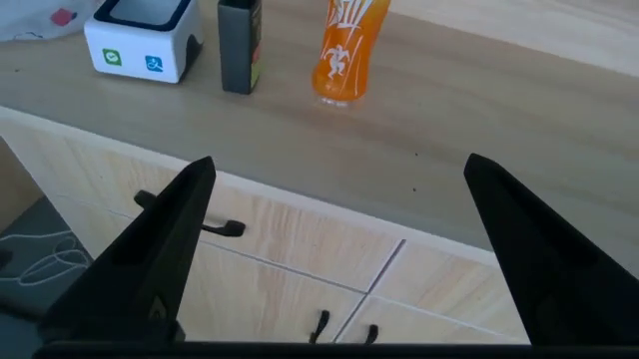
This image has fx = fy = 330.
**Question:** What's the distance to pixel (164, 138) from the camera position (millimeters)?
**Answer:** Maybe 338 mm.

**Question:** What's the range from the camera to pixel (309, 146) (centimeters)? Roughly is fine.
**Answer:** It's 36 cm away.

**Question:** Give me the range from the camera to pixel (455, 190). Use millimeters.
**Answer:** It's about 354 mm away.

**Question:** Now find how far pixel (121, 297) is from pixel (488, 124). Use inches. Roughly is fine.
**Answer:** About 19 in apart.

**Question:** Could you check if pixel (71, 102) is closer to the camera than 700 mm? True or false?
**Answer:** True

